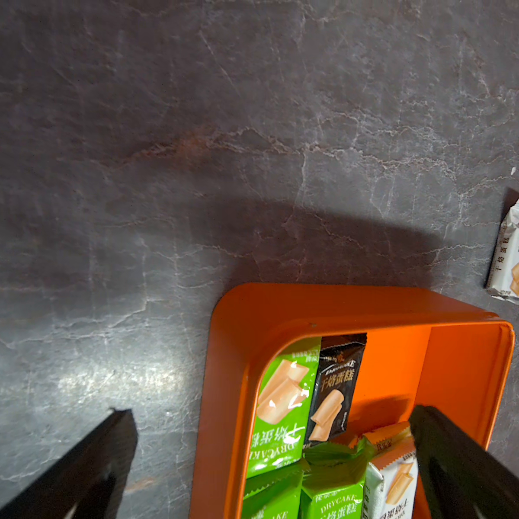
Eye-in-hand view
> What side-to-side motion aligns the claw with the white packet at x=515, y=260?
It's 212 millimeters right.
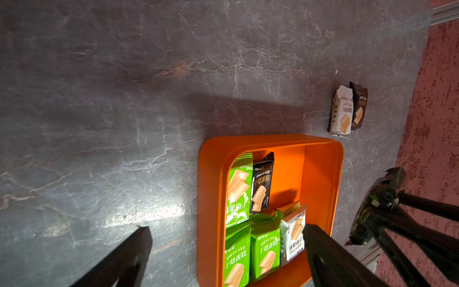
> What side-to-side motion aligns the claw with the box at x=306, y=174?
It's 133 millimeters right.
